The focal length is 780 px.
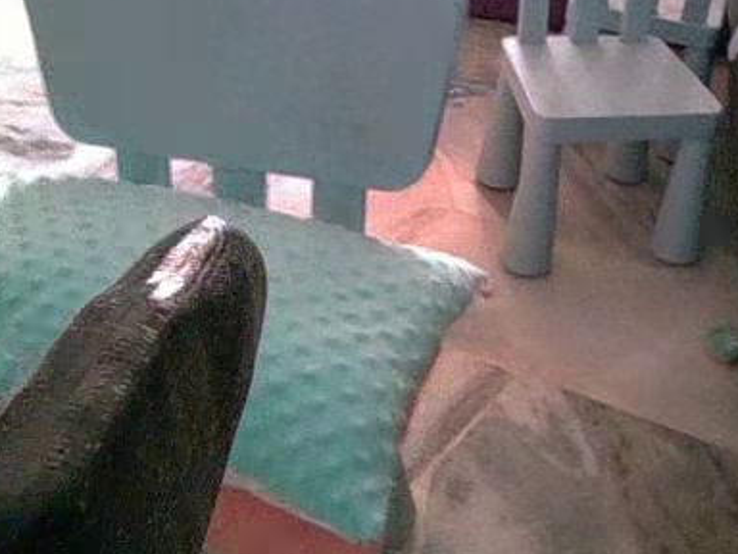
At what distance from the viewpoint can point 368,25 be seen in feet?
1.997

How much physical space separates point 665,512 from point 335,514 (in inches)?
24.82

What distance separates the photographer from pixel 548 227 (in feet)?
4.156

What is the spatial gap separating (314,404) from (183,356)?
44.0 cm

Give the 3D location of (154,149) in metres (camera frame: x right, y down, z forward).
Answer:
(-0.191, -0.117, 0.722)

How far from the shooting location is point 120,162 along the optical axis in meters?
0.742

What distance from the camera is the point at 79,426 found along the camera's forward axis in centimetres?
6.5

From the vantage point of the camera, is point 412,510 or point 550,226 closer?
point 412,510

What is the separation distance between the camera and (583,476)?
1.022 m

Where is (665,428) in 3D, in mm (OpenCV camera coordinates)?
(411, 208, 1072)

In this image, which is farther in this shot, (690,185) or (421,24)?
(690,185)

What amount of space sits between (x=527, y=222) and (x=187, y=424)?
1214mm

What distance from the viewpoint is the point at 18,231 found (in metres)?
0.623

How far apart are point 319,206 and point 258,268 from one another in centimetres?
60.4

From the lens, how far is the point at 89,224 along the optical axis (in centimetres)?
62.4

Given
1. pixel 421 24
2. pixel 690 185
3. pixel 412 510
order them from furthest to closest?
pixel 690 185
pixel 412 510
pixel 421 24

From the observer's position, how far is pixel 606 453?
1048 mm

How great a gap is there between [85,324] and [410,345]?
1.605 ft

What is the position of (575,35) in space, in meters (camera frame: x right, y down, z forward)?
(0.365, -0.427, 1.331)

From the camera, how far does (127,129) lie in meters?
0.720

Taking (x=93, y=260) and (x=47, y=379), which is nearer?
(x=47, y=379)

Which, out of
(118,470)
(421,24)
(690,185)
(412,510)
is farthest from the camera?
(690,185)

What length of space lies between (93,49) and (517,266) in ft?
2.647
